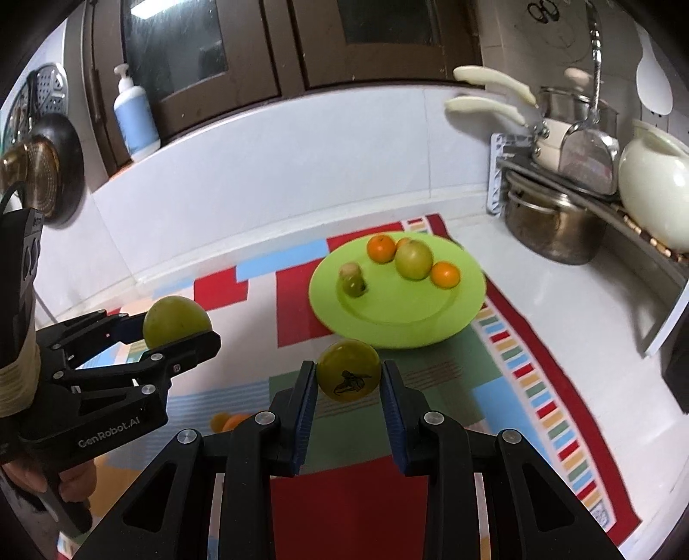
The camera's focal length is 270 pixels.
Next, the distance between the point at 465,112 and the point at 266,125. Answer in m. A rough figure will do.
0.30 m
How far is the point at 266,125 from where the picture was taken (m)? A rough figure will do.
0.31 m
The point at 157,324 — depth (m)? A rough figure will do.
0.13 m
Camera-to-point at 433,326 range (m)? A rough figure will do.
0.27 m
